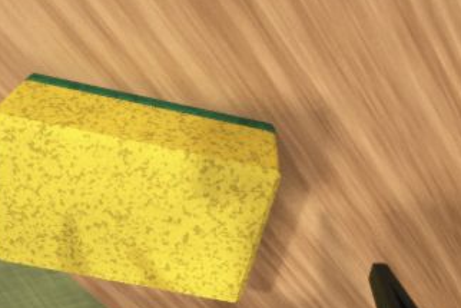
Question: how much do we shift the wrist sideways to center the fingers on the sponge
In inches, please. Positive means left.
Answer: +0.7

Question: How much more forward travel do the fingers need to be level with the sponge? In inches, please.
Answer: 2.1

